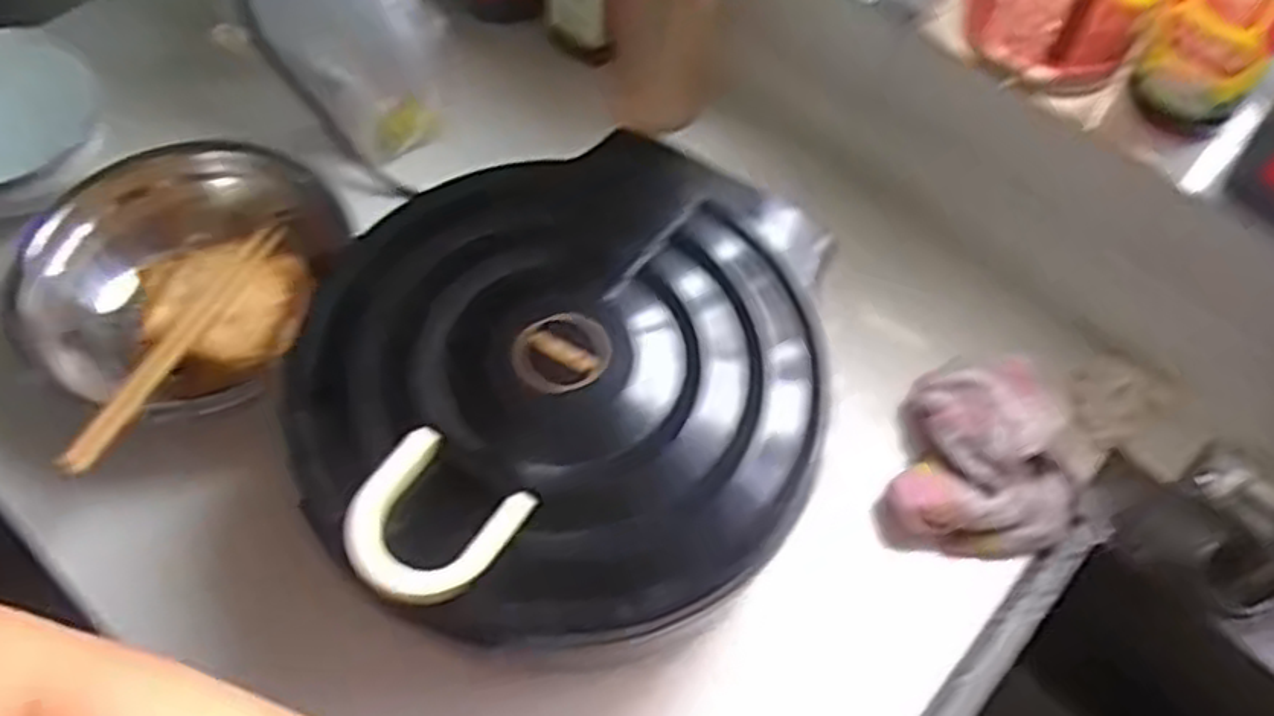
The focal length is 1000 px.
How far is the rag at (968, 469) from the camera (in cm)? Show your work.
Opposite edges: (886, 487), (1081, 487)
Actual size: about 12.6 cm
Apparent size = 1081 - 886 = 195 px
Depth = focal length * actual size / apparent size = 1000 * 12.6 / 195 = 64.6 cm
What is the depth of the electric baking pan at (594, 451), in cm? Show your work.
Opposite edges: (282, 395), (830, 395)
Actual size: about 32.7 cm
Apparent size = 830 - 282 = 548 px
Depth = focal length * actual size / apparent size = 1000 * 32.7 / 548 = 59.7 cm
